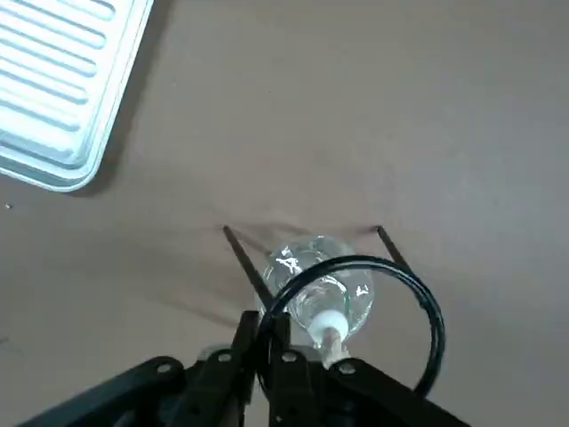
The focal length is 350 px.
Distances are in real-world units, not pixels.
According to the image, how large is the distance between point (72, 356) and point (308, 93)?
0.890ft

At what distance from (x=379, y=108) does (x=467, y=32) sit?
0.277ft

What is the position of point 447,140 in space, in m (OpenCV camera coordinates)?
(0.123, -0.059, 0.261)

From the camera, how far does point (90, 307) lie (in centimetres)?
26.3

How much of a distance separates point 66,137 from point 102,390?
0.212 metres

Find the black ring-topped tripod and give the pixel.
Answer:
(433, 328)

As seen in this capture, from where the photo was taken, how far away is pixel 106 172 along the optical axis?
0.823 feet

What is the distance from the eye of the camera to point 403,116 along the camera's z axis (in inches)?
10.11

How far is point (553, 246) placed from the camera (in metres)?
0.276

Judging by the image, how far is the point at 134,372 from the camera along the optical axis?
102 millimetres

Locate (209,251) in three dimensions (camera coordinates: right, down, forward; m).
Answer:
(-0.058, 0.025, 0.262)

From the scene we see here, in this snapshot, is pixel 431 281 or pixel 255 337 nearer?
pixel 255 337

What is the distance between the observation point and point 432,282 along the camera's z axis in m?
0.275

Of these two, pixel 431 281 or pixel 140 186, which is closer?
pixel 140 186

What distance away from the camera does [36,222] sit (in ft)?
0.830

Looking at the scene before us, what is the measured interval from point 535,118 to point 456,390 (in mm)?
228

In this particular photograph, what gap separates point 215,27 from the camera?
242 mm

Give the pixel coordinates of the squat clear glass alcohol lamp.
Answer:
(355, 306)
